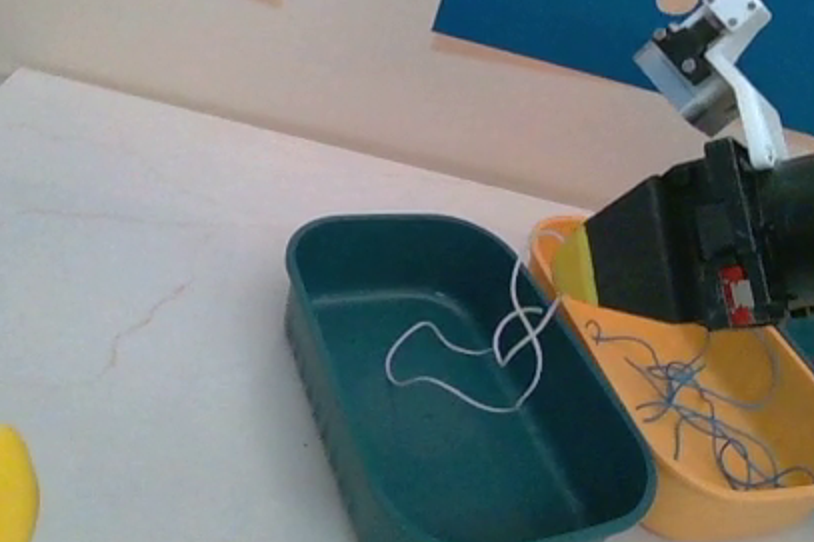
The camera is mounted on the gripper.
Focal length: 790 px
the dark teal bin at pixel <473, 503> left or right of hand	Right.
lens-to-dark teal bin at pixel <473, 503> distance	439 millimetres.
Fingers up or down in cam image for the dark teal bin at pixel <473, 503>	Down.
